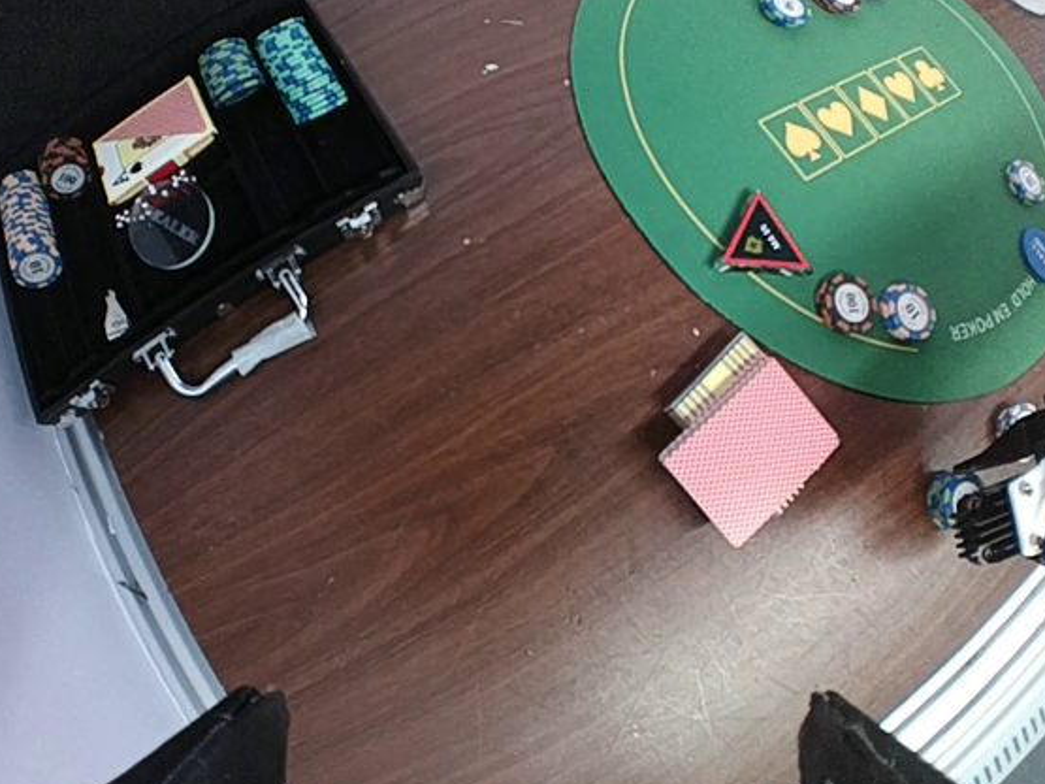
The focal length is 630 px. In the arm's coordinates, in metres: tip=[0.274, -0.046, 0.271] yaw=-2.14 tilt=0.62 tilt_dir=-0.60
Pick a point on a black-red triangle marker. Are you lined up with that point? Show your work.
Black-red triangle marker: pixel (763, 245)
Where the gripper would land, going straight down: (528, 590)
Error right in the image ≈ 0.150 m
Error up in the image ≈ 0.210 m
Image right, in the arm's axes = (cos(yaw), sin(yaw)) = (cos(-2.14), sin(-2.14)) = (-0.539, -0.842)
Image up, in the arm's axes = (-sin(yaw), cos(yaw)) = (0.842, -0.539)
Move = error right * image right + error up * image up = 0.150 * (-0.539, -0.842) + 0.210 * (0.842, -0.539) = (0.096, -0.239) m
Target = tip + move = (0.274, -0.046) + (0.096, -0.239) = (0.370, -0.285) m
Length of the move = sqrt(0.096^2 + (-0.239)^2) = 0.258 m
Lined up (within 0.02 m)? 0.258 >= 0.02, so no
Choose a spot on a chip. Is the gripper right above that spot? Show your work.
Chip: pixel (904, 308)
Where the gripper would land, going straight down: (528, 590)
Error right in the image ≈ 0.255 m
Error up in the image ≈ 0.174 m
Image right, in the arm's axes = (cos(yaw), sin(yaw)) = (cos(-2.14), sin(-2.14)) = (-0.539, -0.842)
Image up, in the arm's axes = (-sin(yaw), cos(yaw)) = (0.842, -0.539)
Move = error right * image right + error up * image up = 0.255 * (-0.539, -0.842) + 0.174 * (0.842, -0.539) = (0.009, -0.308) m
Target = tip + move = (0.274, -0.046) + (0.009, -0.308) = (0.283, -0.354) m
Length of the move = sqrt(0.009^2 + (-0.308)^2) = 0.308 m
Lined up (within 0.02 m)? 0.308 >= 0.02, so no
